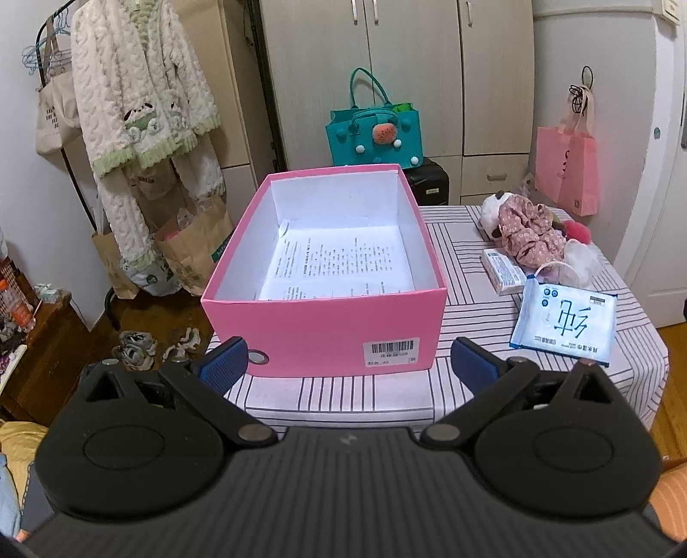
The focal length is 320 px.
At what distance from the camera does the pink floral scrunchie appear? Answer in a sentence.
The z-distance from the camera to the pink floral scrunchie is 349 mm.
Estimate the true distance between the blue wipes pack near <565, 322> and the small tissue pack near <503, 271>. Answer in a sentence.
The blue wipes pack near <565, 322> and the small tissue pack near <503, 271> are 110 mm apart.
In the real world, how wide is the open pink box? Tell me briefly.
The open pink box is roughly 202 mm across.
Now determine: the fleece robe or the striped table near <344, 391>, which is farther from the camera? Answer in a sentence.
Of the two, the fleece robe and the striped table, the farther is the fleece robe.
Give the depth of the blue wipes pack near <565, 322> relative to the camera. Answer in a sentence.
The blue wipes pack near <565, 322> is at a depth of 279 mm.
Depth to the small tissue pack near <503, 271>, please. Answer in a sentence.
From the viewpoint of this photo, the small tissue pack near <503, 271> is 368 mm away.
